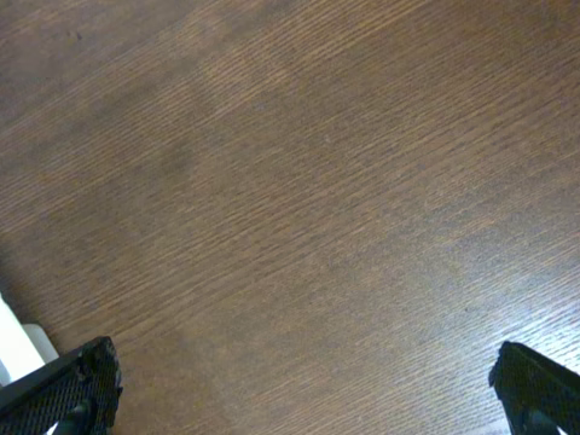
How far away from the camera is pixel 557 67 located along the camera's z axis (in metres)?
0.235

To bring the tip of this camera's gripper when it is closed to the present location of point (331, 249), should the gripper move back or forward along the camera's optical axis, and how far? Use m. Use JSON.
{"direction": "forward", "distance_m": 0.151}

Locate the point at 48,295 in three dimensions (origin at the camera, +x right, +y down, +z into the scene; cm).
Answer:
(-15.6, 5.1, 25.9)

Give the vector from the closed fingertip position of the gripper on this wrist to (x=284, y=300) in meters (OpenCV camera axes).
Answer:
(-0.007, 0.018, 0.154)

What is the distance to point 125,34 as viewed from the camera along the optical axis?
25.5cm

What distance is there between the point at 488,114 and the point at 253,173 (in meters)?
0.152

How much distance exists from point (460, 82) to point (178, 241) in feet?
0.670

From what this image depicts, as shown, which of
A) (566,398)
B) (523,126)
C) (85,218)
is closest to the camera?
(566,398)

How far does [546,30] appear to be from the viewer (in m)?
0.236

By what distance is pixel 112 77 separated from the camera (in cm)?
25.6

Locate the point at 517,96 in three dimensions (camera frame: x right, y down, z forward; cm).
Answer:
(14.2, -7.6, 23.7)

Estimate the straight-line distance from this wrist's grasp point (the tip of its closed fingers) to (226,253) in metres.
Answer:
0.163

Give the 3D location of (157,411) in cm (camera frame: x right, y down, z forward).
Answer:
(-8.5, 12.5, 25.5)

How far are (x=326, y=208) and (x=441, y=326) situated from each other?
10.3cm

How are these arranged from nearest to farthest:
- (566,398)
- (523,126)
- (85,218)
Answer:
1. (566,398)
2. (523,126)
3. (85,218)

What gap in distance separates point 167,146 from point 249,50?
0.081 metres

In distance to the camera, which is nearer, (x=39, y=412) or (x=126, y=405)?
(x=39, y=412)

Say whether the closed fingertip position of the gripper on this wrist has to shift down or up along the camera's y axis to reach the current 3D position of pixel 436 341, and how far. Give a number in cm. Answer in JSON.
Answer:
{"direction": "down", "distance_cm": 4.3}

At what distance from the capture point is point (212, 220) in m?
0.252

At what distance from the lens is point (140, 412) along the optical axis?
25.6 cm

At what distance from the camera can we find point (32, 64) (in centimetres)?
25.9

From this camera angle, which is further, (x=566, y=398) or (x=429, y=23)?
(x=429, y=23)

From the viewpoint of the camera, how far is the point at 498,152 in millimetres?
238

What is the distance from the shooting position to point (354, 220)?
24.5cm

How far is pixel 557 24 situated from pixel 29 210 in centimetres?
35.7

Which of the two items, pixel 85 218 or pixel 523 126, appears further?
pixel 85 218

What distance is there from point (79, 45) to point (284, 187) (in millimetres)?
163
